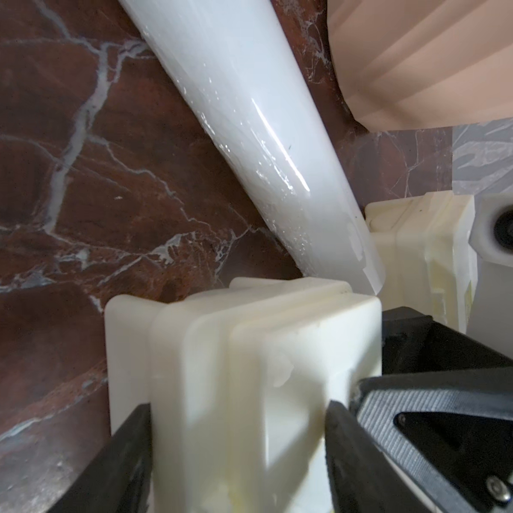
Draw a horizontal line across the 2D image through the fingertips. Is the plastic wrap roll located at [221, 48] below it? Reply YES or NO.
NO
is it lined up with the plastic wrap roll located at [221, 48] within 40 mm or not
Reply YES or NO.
NO
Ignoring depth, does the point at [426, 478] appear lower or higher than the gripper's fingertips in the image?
lower
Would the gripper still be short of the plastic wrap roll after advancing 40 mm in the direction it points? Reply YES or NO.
YES
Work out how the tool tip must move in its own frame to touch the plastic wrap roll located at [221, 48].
7 mm to the left, 105 mm up and 78 mm forward
